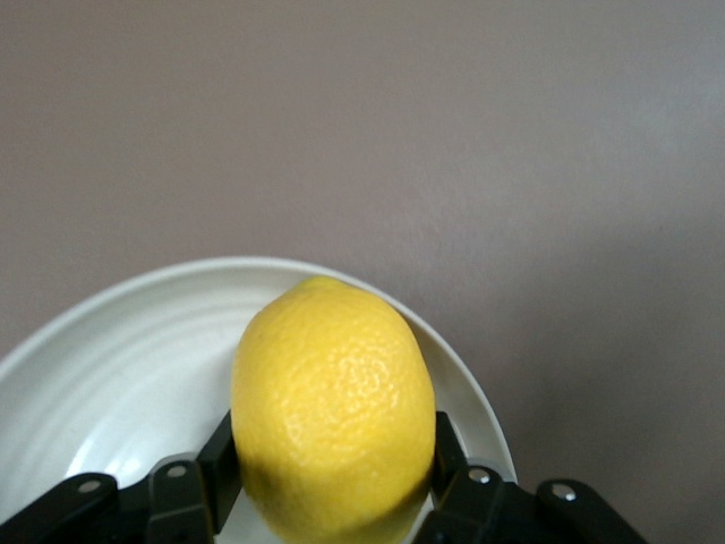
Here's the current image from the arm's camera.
<question>Who's closer to the camera, the beige plate located at (112, 364) or the surface at (355, 254)?</question>
<answer>beige plate located at (112, 364)</answer>
<question>Range to the yellow lemon located at (334, 396), in cm?</question>
<answer>11.5</answer>
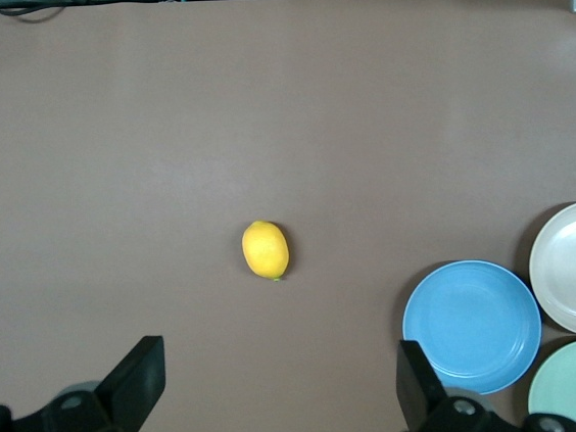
<question>Range to the lemon located at (266, 249), in cm?</question>
<answer>56.1</answer>
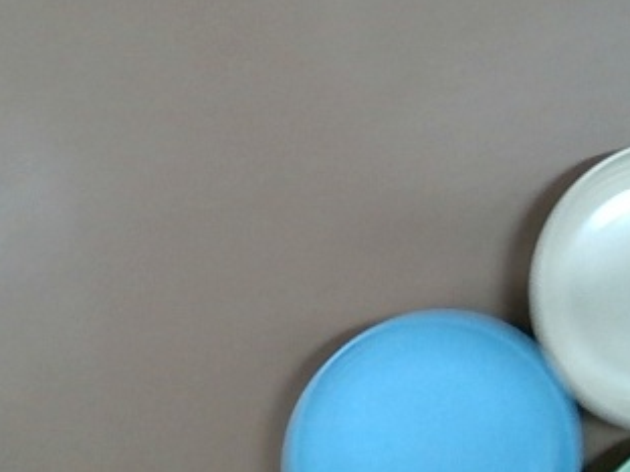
<question>Range to the beige plate located at (616, 339), in cm?</question>
<answer>55.5</answer>
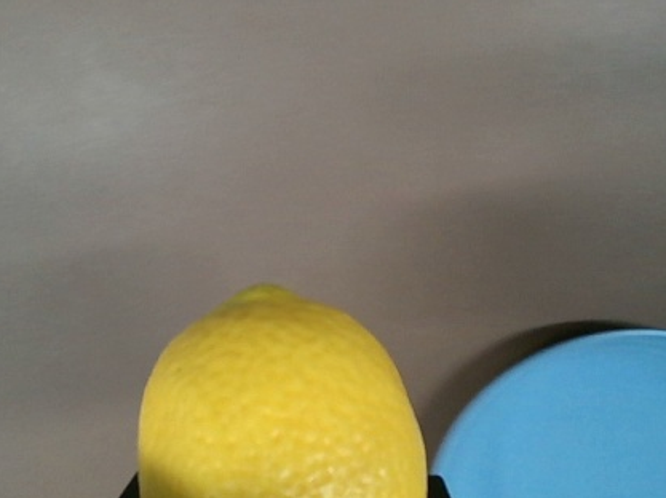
<question>Range to the lemon located at (281, 478), in cm?</question>
<answer>10.8</answer>
